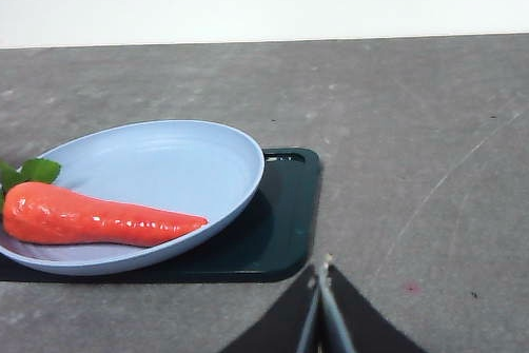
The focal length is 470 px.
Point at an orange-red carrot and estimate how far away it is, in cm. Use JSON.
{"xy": [96, 226], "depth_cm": 30.7}
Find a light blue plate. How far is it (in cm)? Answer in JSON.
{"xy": [176, 159], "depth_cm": 41.5}
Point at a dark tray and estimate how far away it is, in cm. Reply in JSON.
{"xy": [281, 219], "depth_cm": 34.4}
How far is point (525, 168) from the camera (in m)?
0.390
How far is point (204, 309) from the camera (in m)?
0.284
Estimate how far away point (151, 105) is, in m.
0.552
